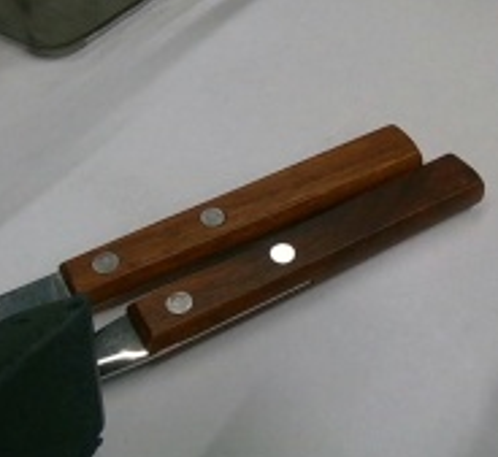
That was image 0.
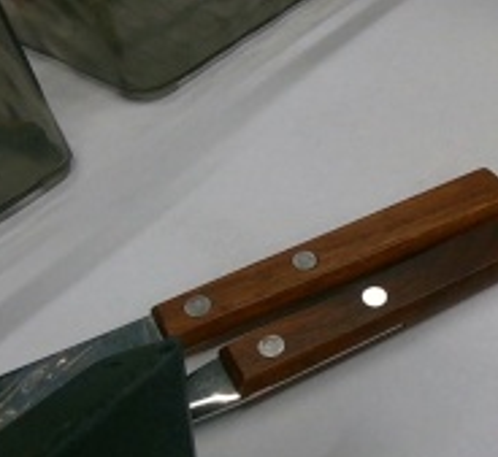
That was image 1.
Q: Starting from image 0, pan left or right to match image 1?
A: left
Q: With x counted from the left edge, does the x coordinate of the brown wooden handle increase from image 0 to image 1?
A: yes
